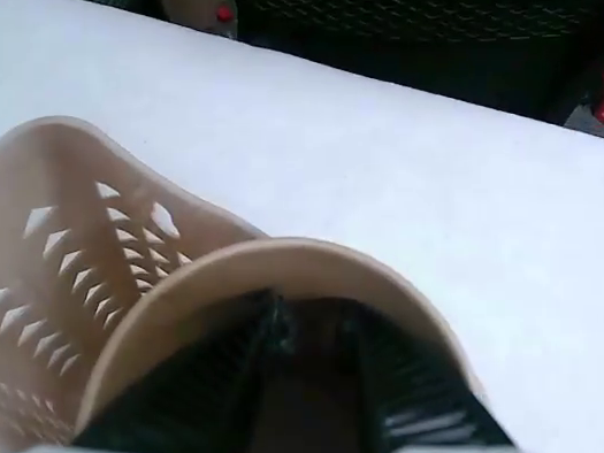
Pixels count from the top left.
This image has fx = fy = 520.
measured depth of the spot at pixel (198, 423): 8.8 cm
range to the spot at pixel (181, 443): 8.3 cm
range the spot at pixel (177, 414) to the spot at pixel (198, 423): 0.5 cm
